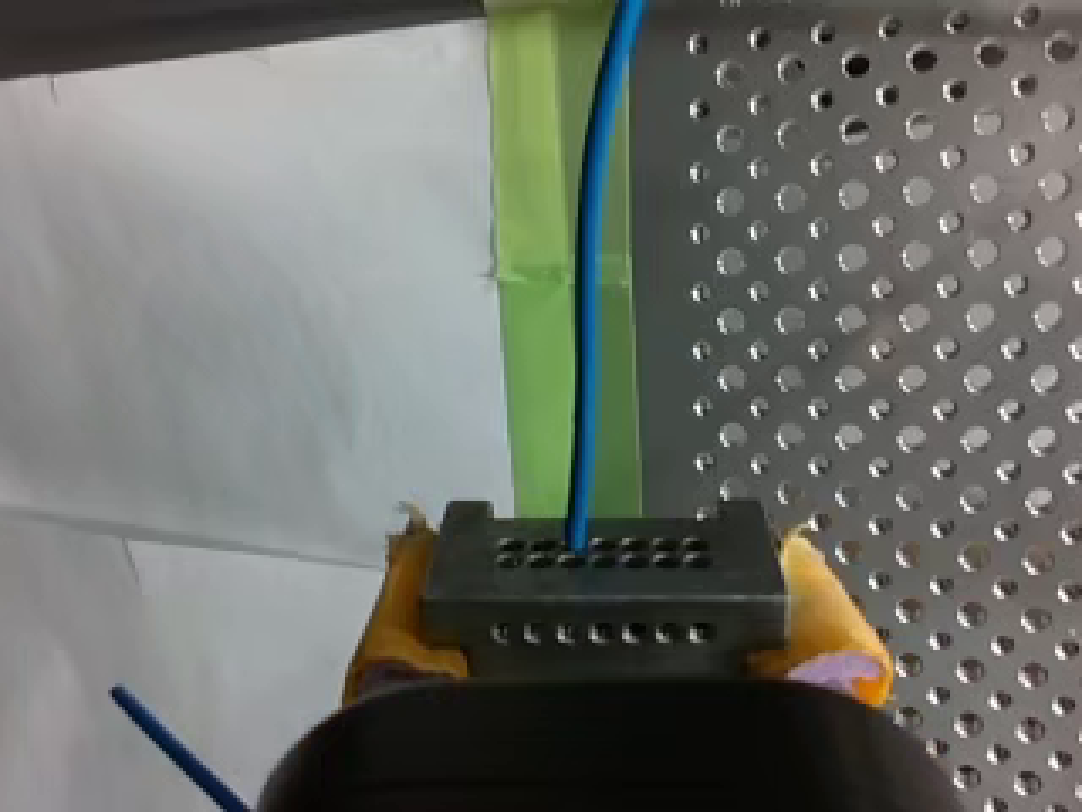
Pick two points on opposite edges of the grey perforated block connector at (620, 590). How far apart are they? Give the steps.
True size ~ 4.1 cm
Edges: (424, 590), (782, 590)
Size in the image = 782 - 424 = 358 px
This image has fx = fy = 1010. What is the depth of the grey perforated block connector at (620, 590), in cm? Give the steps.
Distance from the camera = focal length * true size / size in the image = 1010 * 4.1 / 358 = 11.6 cm
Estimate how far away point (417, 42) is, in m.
0.363
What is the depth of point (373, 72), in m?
0.370
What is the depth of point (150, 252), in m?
0.415
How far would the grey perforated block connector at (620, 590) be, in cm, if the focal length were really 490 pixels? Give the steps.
Distance from the camera = focal length * true size / size in the image = 490 * 4.1 / 358 = 5.6 cm
